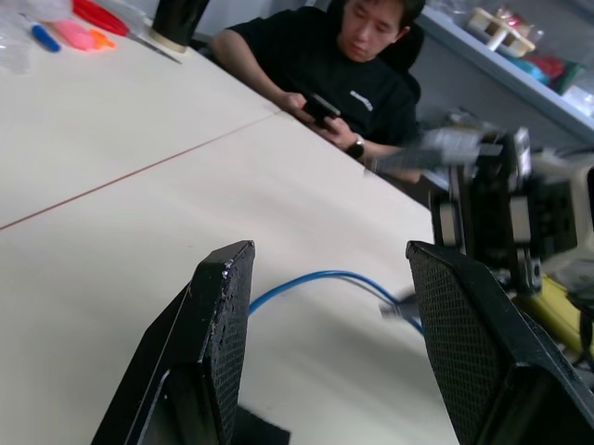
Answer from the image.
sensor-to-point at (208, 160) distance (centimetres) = 37.0
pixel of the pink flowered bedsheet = can't see any pink flowered bedsheet
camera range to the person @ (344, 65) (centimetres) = 101.8
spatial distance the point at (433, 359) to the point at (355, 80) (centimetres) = 105.1
